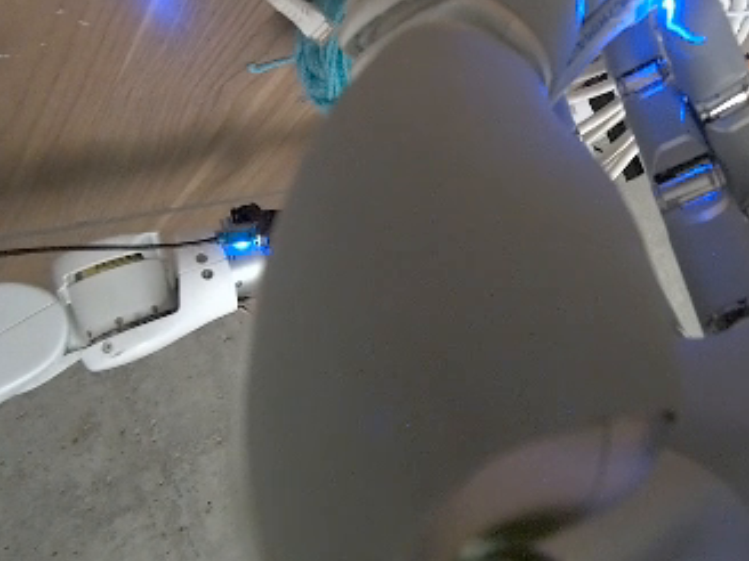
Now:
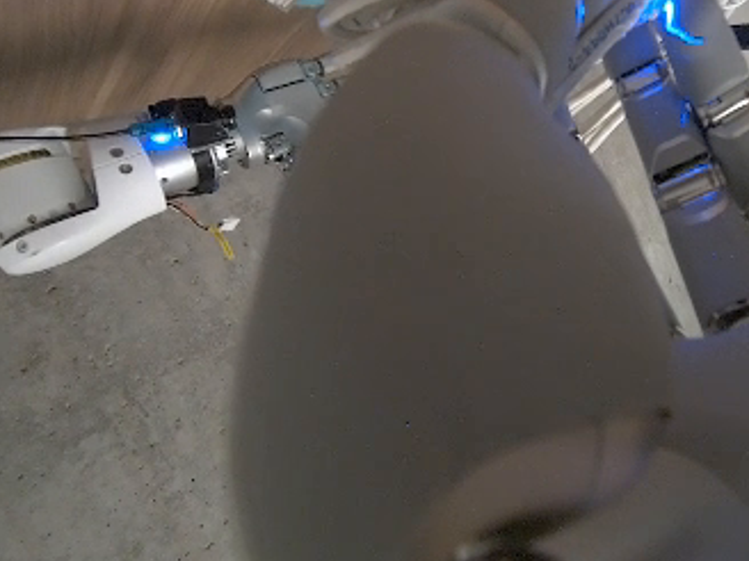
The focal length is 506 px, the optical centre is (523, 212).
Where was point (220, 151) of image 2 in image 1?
hidden
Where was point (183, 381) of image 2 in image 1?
[219, 462]
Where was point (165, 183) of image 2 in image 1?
[239, 286]
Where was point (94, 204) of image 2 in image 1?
[175, 307]
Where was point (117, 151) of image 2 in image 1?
[202, 257]
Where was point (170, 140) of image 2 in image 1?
[249, 247]
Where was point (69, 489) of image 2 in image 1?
out of view
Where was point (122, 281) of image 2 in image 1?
[176, 355]
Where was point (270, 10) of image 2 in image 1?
hidden
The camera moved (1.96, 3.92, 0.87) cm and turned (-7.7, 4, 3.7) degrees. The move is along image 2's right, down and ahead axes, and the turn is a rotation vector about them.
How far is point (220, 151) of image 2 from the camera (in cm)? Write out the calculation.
Same point in image 1: hidden, so can't triangulate
Depth by eye ~ 43.2 cm
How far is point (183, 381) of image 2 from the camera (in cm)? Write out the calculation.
Same point in image 1: (219, 462)
Lens distortion: small, but non-square pixels can throw off triangulation
Depth by eye ~ 75.0 cm
